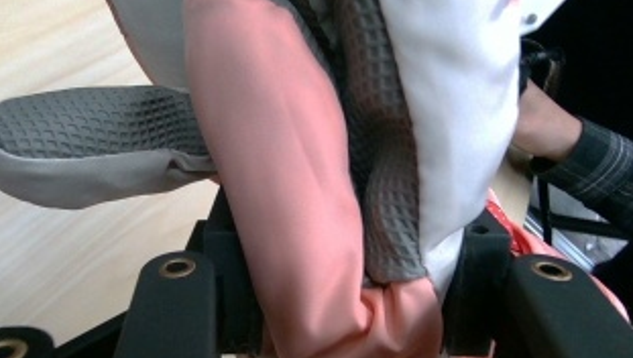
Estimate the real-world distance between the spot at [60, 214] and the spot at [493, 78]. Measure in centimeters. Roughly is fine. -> 25
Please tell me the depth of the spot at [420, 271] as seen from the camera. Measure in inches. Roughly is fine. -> 3
